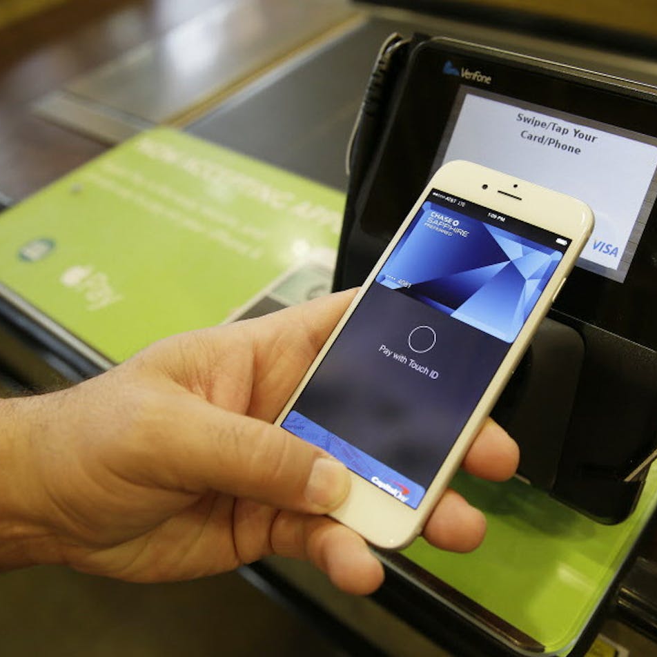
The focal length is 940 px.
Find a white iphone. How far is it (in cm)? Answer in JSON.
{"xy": [435, 341], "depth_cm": 36.5}
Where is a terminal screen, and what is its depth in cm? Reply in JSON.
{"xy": [565, 166], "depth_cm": 37.4}
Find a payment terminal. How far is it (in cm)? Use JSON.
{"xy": [629, 263], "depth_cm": 35.4}
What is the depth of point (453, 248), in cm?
37.7
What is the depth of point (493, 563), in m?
0.380
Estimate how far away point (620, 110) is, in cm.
36.0
